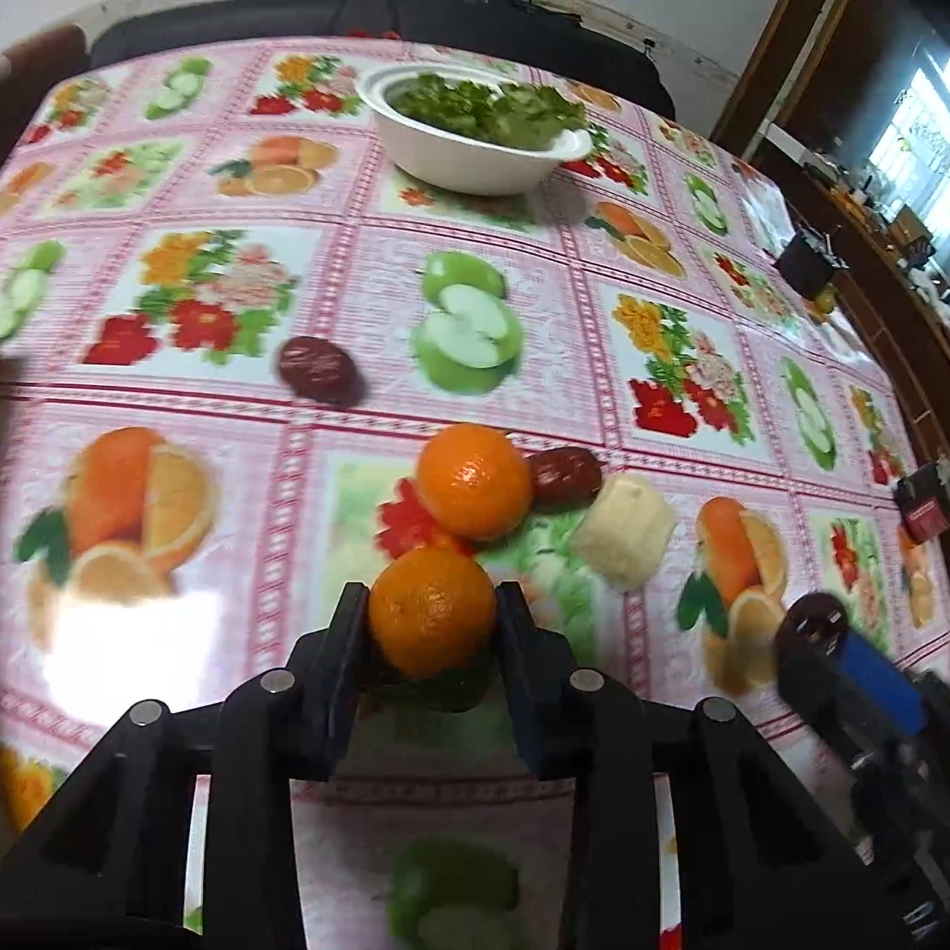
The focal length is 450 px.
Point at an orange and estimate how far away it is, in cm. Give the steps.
Location: (430, 605)
Endpoints: (378, 644), (487, 574)
Apparent size = √((487 − 378)² + (644 − 574)²) = 130 px
Physical size ≈ 3.2 cm
Distance from the camera = focal length × physical size ÷ apparent size = 450 × 3.2 ÷ 130 = 11.1 cm
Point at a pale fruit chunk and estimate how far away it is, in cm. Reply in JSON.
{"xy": [621, 539], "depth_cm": 13.1}
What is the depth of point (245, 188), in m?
0.211
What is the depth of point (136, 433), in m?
0.141
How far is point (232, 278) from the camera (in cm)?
17.9
